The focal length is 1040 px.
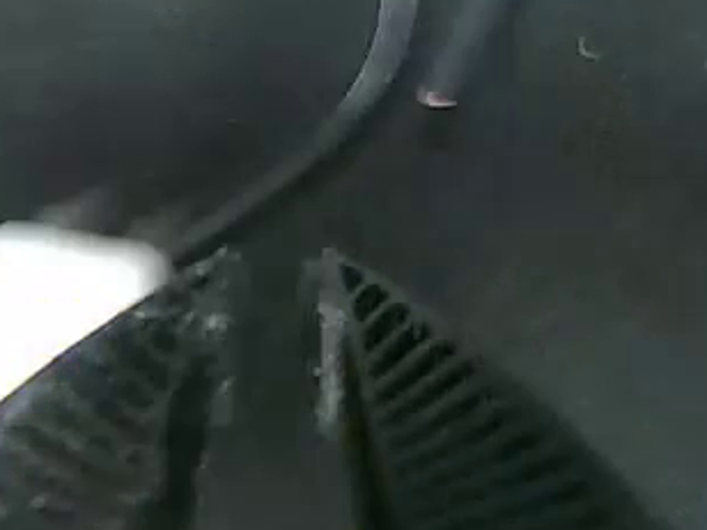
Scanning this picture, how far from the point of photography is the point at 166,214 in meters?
0.212

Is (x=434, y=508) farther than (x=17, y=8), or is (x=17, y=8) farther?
(x=17, y=8)

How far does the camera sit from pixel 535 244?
21.7 centimetres

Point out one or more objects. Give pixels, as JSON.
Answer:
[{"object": "held plug", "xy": [30, 283]}]

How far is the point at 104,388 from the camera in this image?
0.102 meters

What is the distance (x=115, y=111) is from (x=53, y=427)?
0.114 metres

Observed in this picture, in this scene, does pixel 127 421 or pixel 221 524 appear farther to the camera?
pixel 221 524

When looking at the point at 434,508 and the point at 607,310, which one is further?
the point at 607,310

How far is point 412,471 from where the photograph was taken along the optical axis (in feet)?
0.314

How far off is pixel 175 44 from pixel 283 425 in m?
0.088

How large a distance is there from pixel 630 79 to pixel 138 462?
0.459 ft

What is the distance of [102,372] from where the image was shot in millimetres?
104

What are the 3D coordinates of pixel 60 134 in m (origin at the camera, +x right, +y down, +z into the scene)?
(-0.058, -0.026, 0.204)

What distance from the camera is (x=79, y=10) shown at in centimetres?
19.3

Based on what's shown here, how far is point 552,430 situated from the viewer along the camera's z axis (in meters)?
0.100

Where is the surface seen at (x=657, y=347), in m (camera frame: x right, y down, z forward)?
(0.065, 0.017, 0.228)

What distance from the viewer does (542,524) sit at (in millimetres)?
90

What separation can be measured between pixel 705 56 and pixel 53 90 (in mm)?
127
